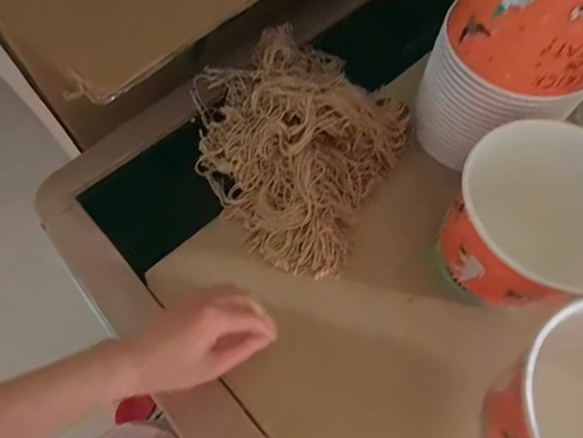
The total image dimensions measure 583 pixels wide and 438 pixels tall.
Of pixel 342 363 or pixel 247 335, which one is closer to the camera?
pixel 247 335

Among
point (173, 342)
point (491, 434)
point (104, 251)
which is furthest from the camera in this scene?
point (104, 251)

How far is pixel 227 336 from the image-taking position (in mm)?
350

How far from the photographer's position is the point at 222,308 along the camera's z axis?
35.2 cm

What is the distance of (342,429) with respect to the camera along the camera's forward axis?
45.5 cm

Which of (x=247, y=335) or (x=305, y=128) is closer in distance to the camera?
(x=247, y=335)

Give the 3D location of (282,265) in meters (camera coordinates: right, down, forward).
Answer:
(-0.010, 0.050, 0.470)

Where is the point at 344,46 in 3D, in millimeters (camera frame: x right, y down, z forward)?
(75, -241, 601)

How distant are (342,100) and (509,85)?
16.5 cm

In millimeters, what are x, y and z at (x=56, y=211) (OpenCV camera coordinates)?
(-274, -9, 502)

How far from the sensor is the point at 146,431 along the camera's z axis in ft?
1.66

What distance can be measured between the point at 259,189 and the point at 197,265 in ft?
0.36

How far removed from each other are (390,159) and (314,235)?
5.17 inches

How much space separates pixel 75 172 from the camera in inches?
20.67

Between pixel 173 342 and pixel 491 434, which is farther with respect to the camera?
pixel 491 434

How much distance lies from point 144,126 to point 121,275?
8.07 inches

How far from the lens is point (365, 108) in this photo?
1.605 ft

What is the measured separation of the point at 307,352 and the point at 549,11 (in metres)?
0.39

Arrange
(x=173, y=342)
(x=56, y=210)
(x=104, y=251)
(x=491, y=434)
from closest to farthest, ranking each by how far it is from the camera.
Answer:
1. (x=173, y=342)
2. (x=491, y=434)
3. (x=56, y=210)
4. (x=104, y=251)

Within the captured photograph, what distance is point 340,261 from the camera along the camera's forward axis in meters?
0.46

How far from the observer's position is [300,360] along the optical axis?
0.48 meters

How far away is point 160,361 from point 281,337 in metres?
0.18

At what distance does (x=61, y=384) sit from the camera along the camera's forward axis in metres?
0.33
